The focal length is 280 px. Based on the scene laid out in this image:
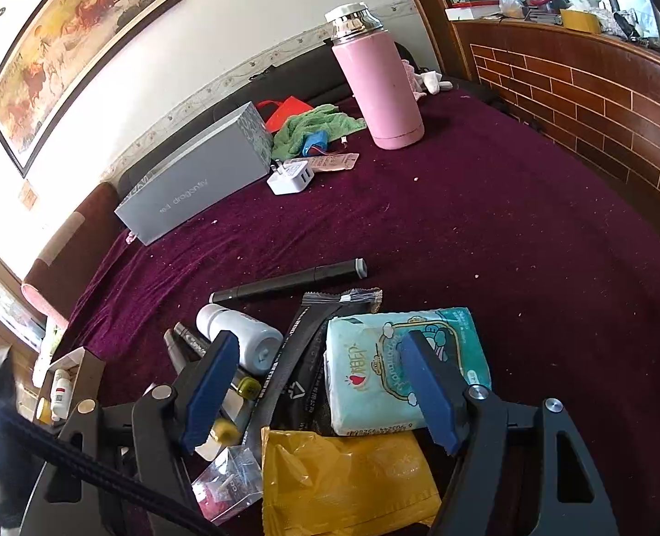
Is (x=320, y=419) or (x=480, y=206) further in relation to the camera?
(x=480, y=206)

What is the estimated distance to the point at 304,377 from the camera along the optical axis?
13.1 centimetres

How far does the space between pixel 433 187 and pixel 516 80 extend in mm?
837

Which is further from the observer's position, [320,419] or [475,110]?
[475,110]

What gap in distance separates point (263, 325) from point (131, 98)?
1.809 m

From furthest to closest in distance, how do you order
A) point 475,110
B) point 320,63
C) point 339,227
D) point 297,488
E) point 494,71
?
1. point 320,63
2. point 494,71
3. point 475,110
4. point 339,227
5. point 297,488

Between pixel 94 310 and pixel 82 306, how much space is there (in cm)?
4.1

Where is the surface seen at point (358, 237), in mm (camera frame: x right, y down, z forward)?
(23, -25, 231)

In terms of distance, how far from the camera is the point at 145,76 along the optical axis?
1073 millimetres

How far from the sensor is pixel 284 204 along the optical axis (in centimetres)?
31.8

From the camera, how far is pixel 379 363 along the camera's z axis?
114 millimetres

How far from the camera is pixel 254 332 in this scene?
16.4 centimetres

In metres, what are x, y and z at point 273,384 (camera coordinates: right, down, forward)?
(-0.030, 0.063, 0.142)

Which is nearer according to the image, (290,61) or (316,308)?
(316,308)

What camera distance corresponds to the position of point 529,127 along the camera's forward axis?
0.224m

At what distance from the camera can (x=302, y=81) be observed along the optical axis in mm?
1132

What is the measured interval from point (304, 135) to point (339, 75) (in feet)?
3.356

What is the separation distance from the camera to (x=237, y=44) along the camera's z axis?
109.2cm

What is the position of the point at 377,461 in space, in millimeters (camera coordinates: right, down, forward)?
(19, 75, 91)

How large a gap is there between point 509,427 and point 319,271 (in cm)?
16.0

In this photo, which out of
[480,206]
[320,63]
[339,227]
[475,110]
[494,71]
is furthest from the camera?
[320,63]

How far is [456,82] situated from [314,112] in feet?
2.894

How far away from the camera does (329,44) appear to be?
1094 mm
